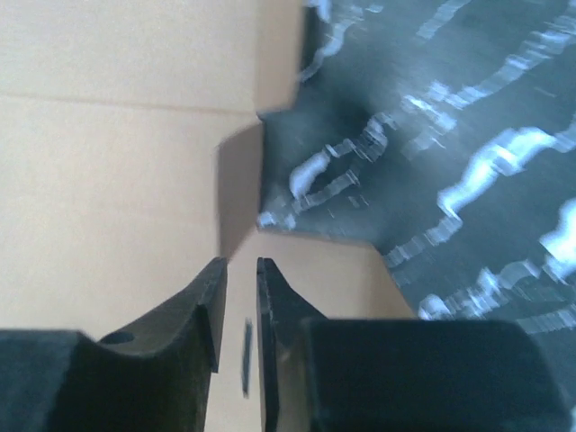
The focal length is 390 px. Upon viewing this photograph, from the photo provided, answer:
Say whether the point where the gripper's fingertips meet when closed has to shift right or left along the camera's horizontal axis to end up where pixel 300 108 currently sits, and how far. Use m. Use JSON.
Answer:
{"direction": "right", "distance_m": 0.024}

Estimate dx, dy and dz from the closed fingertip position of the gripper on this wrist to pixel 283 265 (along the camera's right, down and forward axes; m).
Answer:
(0.016, 0.009, 0.072)

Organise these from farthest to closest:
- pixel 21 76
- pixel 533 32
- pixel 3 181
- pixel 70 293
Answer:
pixel 70 293
pixel 3 181
pixel 21 76
pixel 533 32

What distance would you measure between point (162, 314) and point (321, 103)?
13.4 centimetres

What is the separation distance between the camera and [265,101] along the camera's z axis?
191mm

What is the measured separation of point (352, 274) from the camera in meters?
0.216

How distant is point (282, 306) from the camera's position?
0.093m

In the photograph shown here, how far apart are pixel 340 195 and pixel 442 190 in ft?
0.159

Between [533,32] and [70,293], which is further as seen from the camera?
[70,293]

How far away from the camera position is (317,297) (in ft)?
0.736

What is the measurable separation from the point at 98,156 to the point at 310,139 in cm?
12.0

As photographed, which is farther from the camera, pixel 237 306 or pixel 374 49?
pixel 237 306

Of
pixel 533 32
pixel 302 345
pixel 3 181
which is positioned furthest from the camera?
pixel 3 181

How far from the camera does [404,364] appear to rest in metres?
0.032

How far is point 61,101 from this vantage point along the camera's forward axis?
0.678ft

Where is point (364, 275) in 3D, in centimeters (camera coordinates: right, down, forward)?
(4.1, 3.3, 21.5)

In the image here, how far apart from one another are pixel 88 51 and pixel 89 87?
18mm

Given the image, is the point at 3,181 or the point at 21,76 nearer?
the point at 21,76

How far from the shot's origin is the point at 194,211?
0.714ft

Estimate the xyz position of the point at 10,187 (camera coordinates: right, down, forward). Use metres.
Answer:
(-0.174, -0.018, 0.231)

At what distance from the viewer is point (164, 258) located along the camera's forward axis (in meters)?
0.231

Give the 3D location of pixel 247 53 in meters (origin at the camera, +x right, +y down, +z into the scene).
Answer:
(-0.020, -0.077, 0.185)

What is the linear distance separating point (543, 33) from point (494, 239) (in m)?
0.092

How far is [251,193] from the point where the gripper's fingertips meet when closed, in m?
0.063

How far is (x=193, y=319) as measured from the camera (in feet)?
0.278

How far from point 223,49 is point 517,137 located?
14.1cm

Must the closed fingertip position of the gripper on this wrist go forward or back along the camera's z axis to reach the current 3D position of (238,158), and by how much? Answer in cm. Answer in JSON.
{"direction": "forward", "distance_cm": 4.1}
